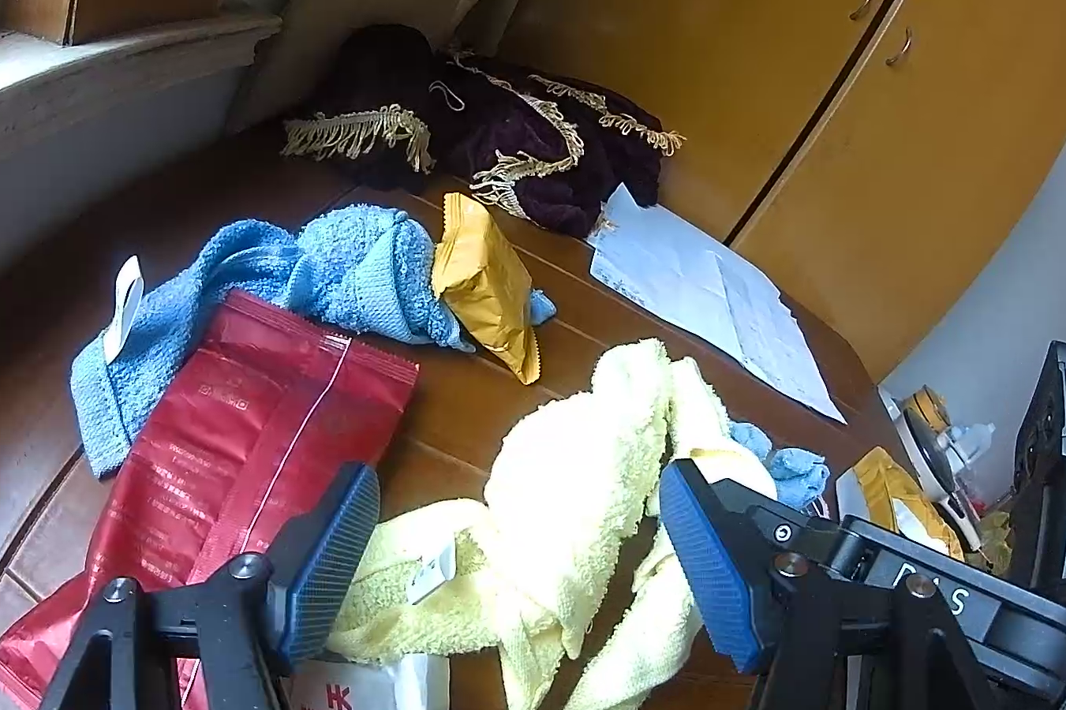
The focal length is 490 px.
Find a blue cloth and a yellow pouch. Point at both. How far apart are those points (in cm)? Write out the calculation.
Blue cloth: pixel (355, 268), depth ≈ 18.8 cm
Yellow pouch: pixel (483, 279), depth ≈ 20.3 cm
Offset in the image plane ≈ 5.1 cm
Depth offset = 20.3 − 18.8 = 1.5 cm
Straight-line distance = √(offset in the image plane² + depth offset²) = √(5.1² + 1.5²) = 5.3 cm
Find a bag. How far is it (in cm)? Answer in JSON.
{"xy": [276, 400], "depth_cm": 14.6}
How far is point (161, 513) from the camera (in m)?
0.099
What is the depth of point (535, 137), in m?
0.366
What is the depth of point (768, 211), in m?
0.576
